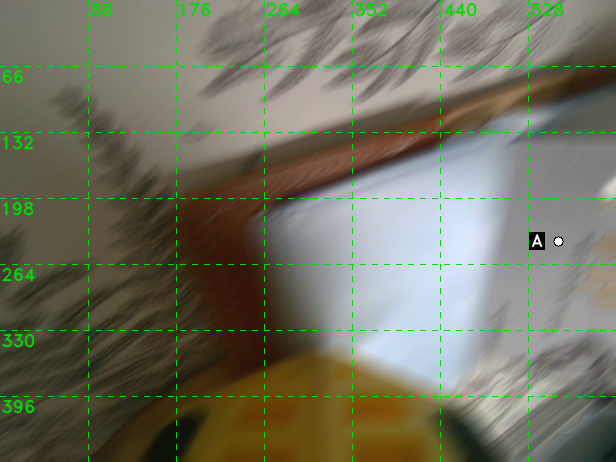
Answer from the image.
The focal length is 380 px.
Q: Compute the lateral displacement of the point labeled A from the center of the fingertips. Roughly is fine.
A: right by 6 cm
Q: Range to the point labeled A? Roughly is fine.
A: about 10 cm
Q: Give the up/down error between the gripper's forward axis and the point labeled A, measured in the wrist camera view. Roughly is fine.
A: up by 3 cm
